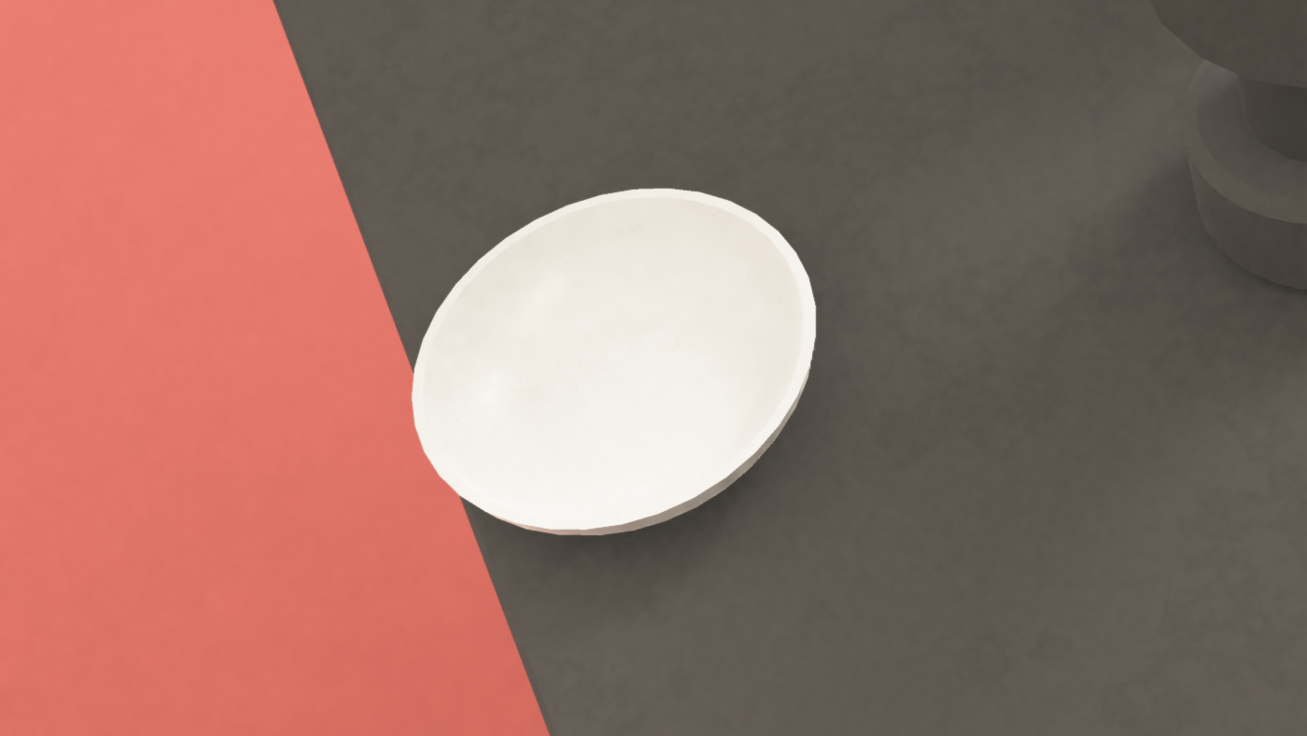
(1) Is pixel (437, 488) or the bowl at (615, 361) the nearer one?
Solution: the bowl at (615, 361)
(2) Is pixel (382, 714) or pixel (773, 341) the nearer one?
Solution: pixel (773, 341)
(3) Is pixel (1206, 31) or pixel (416, 124) the nearer one?
Solution: pixel (1206, 31)
(4) Find the distance between pixel (608, 321) and the bowl at (615, 361).
Solution: around 14 mm
(5) Can you measure pixel (773, 341) to pixel (416, 124)?
Solution: around 157 mm
